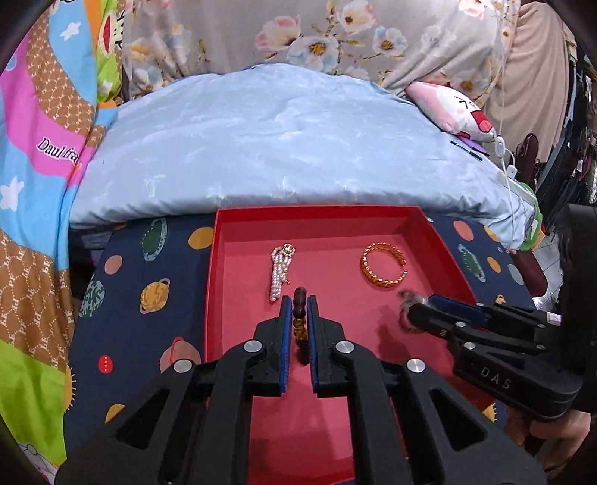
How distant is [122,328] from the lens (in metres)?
0.167

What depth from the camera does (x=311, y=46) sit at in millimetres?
685

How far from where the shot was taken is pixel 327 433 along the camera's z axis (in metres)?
0.133

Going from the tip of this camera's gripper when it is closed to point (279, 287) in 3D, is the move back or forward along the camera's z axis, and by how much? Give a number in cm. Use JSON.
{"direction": "forward", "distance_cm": 8.2}

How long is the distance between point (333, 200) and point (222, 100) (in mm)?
483

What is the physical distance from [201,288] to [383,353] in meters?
0.185

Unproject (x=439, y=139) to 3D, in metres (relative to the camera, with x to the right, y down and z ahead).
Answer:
(0.450, -0.329, 0.581)

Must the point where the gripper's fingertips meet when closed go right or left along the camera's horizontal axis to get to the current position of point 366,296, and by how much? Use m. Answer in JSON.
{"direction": "right", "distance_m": 0.071}

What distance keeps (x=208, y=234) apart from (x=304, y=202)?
0.123m

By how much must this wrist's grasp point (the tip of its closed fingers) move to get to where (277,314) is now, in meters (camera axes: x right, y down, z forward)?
(-0.019, 0.031, 0.073)

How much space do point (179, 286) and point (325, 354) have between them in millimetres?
188

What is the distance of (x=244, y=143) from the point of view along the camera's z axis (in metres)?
0.342

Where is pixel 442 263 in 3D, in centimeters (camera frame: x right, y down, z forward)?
(16.1, 2.4, 22.0)

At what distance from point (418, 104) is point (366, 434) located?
1125 millimetres

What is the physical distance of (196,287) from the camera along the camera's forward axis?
0.211m

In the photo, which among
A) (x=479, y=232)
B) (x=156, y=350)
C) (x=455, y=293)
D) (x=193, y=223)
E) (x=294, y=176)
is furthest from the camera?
(x=479, y=232)

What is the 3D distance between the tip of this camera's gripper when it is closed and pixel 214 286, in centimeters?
8.4

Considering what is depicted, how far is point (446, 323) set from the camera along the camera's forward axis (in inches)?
4.95

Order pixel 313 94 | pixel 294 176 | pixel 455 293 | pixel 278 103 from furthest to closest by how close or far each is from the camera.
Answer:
pixel 313 94 → pixel 278 103 → pixel 294 176 → pixel 455 293

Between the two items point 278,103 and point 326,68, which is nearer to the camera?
point 278,103

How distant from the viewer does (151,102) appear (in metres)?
0.508

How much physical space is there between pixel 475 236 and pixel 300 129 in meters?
0.385

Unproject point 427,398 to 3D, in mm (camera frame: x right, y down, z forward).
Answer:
(36, 43, 45)

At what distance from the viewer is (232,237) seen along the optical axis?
24.4cm

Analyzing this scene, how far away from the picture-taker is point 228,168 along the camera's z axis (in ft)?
0.950

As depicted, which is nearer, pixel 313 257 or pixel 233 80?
pixel 313 257

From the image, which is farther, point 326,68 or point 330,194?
point 326,68
